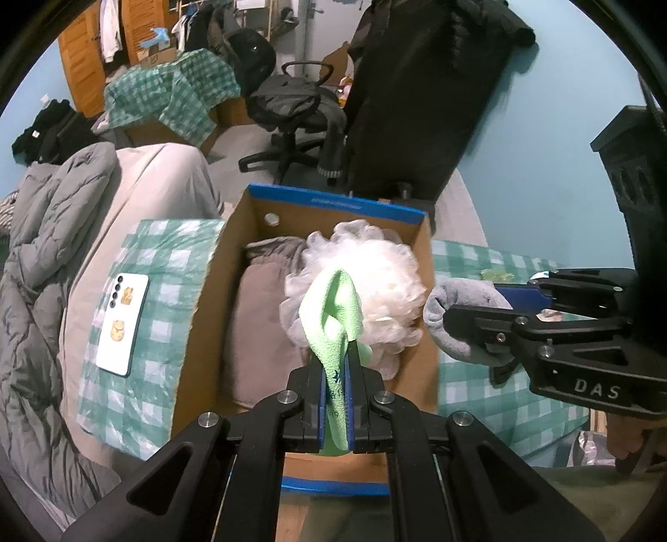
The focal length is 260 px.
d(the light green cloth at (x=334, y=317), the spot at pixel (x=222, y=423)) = 0.075 m.
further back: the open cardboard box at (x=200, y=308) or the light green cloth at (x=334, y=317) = The open cardboard box.
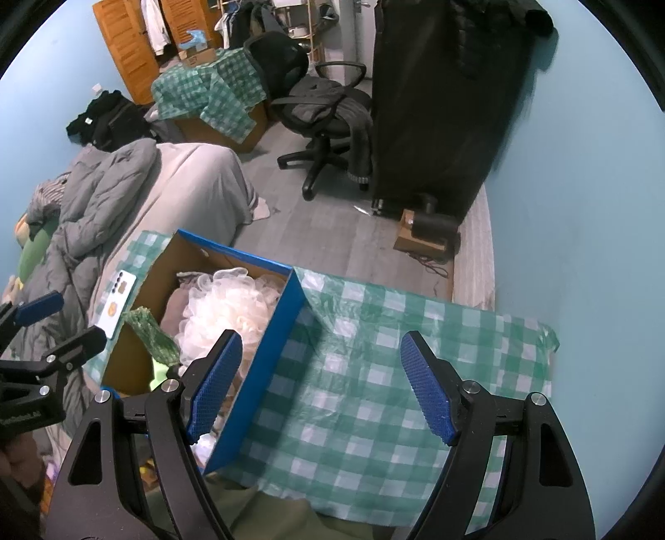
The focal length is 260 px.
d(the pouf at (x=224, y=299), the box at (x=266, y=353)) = 0.088 m.
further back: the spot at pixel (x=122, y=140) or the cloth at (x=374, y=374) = The spot at pixel (x=122, y=140).
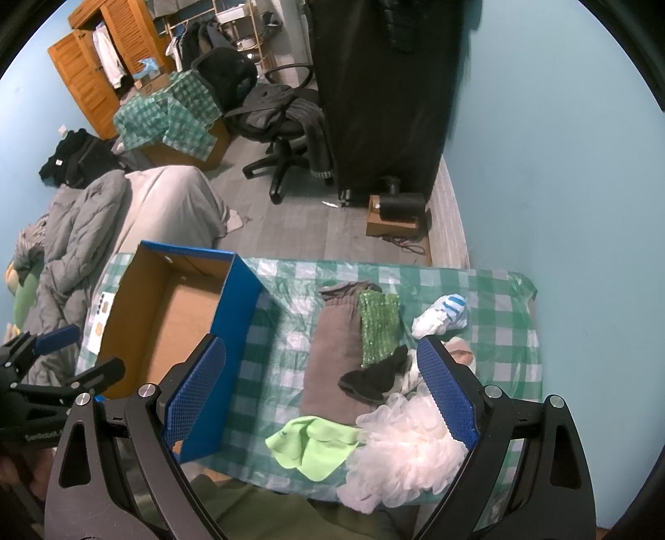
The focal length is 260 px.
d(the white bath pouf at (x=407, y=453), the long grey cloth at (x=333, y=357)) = 0.156 m.
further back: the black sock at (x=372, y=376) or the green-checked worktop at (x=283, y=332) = The green-checked worktop.
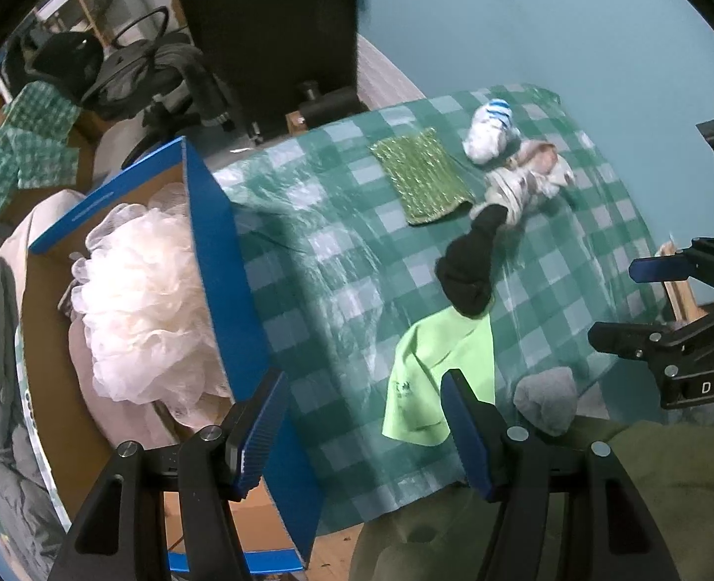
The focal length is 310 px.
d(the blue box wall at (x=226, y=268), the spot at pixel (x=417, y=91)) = 0.765 m.
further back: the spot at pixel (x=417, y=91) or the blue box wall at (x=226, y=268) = The spot at pixel (x=417, y=91).
